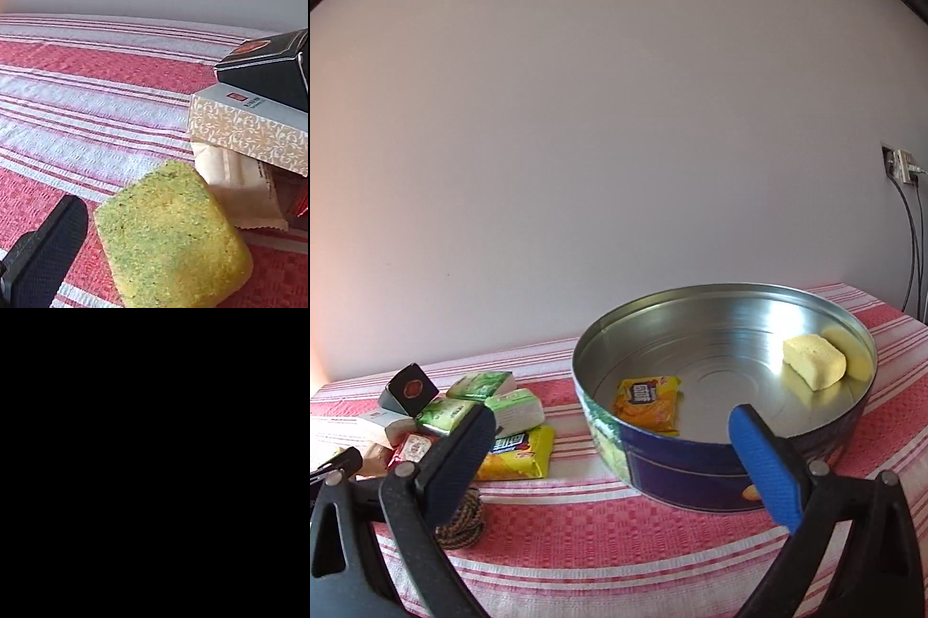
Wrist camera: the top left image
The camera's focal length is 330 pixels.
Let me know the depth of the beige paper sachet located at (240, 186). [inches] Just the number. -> 6.4
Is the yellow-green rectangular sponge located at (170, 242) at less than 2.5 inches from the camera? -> No.
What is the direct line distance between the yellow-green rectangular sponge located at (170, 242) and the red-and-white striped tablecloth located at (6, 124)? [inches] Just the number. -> 7.3
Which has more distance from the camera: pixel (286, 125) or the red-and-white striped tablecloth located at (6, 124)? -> red-and-white striped tablecloth located at (6, 124)
